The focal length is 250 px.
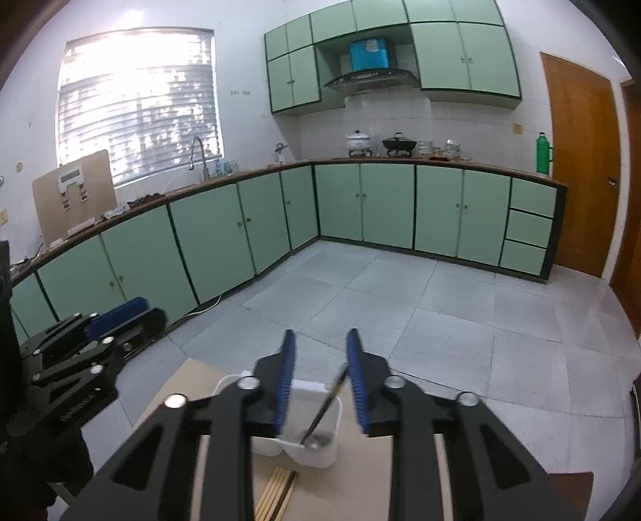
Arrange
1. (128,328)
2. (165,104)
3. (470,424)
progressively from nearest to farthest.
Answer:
1. (470,424)
2. (128,328)
3. (165,104)

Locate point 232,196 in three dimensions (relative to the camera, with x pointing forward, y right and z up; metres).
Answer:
(1.483, -0.576, 0.498)

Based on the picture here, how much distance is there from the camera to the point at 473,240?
1592 millimetres

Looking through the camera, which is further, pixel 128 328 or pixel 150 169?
pixel 150 169

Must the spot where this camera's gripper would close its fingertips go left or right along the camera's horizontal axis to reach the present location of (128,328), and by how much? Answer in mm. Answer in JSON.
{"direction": "left", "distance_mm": 121}

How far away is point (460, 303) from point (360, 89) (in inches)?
81.08

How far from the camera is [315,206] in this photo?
90.57 inches

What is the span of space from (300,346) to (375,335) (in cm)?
38.6

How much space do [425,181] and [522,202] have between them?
0.761 metres

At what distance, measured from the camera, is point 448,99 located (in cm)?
152.2

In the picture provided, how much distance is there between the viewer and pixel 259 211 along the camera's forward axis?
1711mm

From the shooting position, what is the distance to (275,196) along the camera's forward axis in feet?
5.985

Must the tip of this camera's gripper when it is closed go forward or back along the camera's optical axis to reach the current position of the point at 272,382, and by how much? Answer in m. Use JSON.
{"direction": "back", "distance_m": 0.048}

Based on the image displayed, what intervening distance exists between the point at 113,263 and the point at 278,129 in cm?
215.5

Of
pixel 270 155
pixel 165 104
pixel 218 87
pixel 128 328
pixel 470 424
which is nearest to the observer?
pixel 470 424

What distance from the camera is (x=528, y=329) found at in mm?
1008

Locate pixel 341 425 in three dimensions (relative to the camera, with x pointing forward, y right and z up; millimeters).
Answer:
(321, 31, -232)

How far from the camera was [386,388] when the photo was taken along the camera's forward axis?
0.070 meters

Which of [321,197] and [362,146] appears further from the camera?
[321,197]

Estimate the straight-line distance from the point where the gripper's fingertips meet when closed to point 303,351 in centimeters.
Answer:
108.4

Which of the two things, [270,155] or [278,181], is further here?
[270,155]

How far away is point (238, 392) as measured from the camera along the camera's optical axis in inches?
2.82

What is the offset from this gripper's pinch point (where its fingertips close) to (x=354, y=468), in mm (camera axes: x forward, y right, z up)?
(126, 45, -229)

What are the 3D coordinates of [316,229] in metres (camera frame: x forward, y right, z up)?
(2.387, -0.048, 0.420)

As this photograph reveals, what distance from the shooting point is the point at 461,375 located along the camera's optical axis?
2.906ft

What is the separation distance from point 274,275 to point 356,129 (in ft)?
5.659

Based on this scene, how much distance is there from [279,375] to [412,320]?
130.4cm
